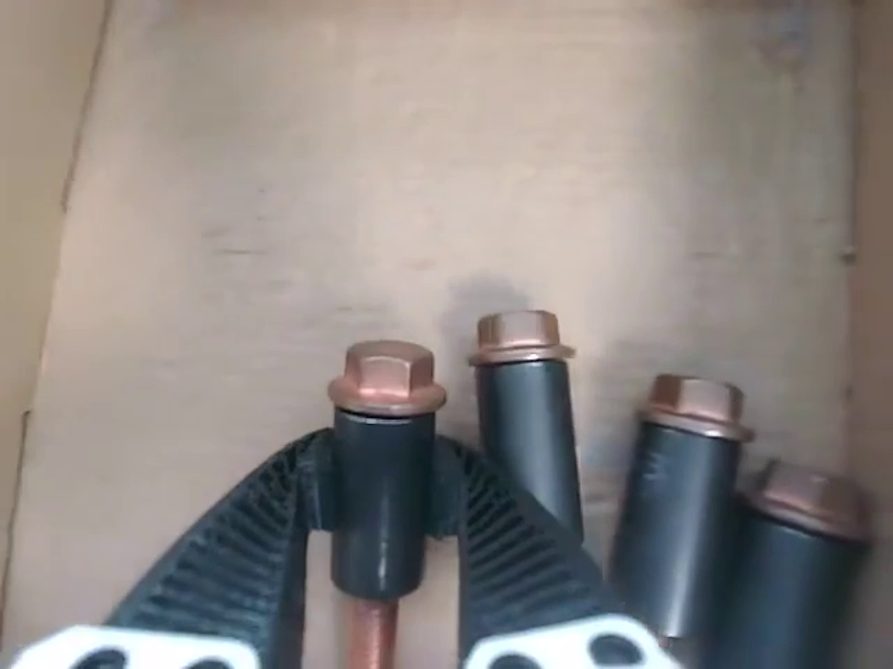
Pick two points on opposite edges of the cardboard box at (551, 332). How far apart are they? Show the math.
Physical span: about 19.6 cm
Opposite edges: (48, 332), (846, 332)
Span in the image = 846 - 48 = 798 px
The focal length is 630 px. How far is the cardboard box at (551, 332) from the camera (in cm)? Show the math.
Distance = focal length * physical span / span in the image = 630 * 19.6 / 798 = 15.5 cm
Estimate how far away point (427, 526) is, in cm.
11.9
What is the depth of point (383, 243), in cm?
15.5
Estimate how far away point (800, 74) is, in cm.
14.2
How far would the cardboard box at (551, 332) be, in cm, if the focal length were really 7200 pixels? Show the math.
Distance = focal length * physical span / span in the image = 7200 * 19.6 / 798 = 176.8 cm
